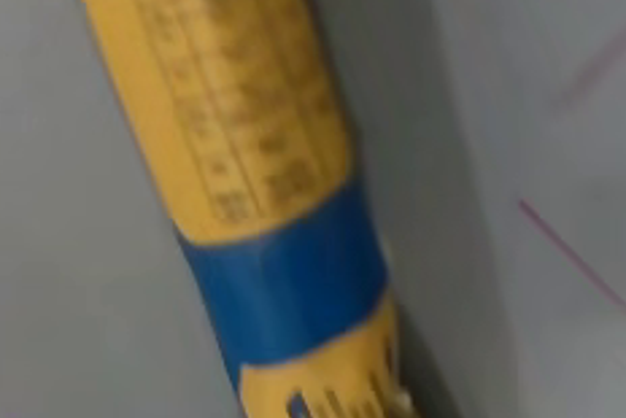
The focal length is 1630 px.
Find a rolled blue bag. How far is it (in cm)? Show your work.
Position in the image: (268, 192)
Edges: (169, 217), (356, 155)
Apparent span = √((356 − 169)² + (217 − 155)²) = 197 px
True span ≈ 3.1 cm
Distance from the camera = focal length × true span / apparent span = 1630 × 3.1 / 197 = 25.6 cm
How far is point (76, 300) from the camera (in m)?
0.293
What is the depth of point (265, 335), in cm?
26.1
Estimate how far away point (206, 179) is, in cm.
25.0
